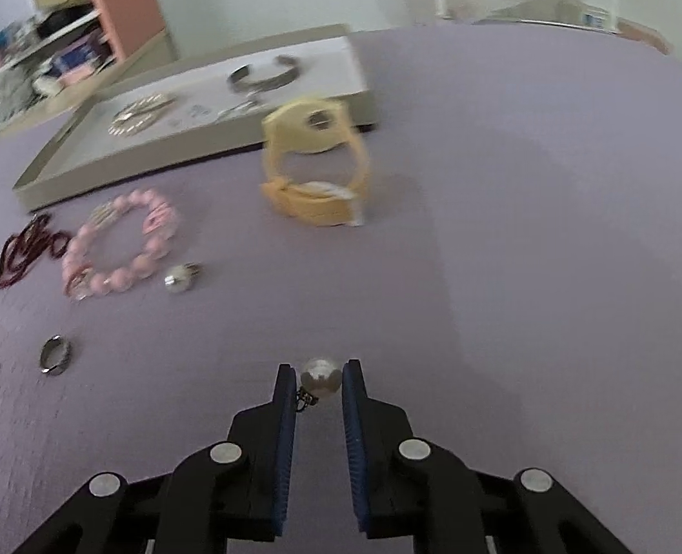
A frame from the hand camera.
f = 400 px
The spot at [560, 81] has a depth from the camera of 10.7 inches.
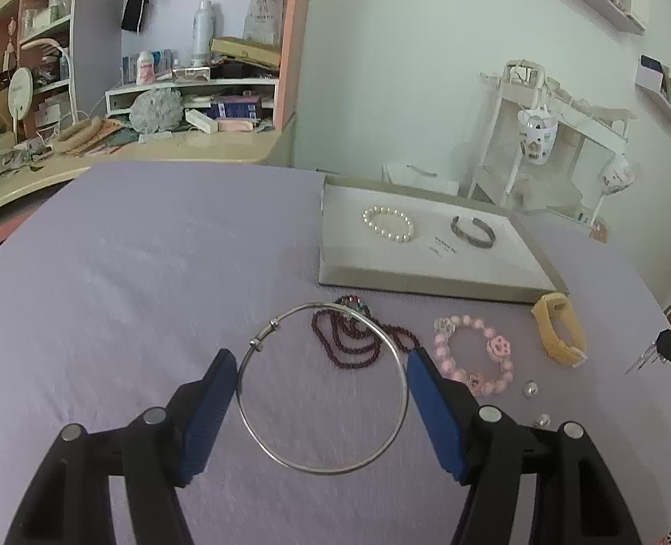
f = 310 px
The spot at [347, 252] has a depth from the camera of 12.4 inches.
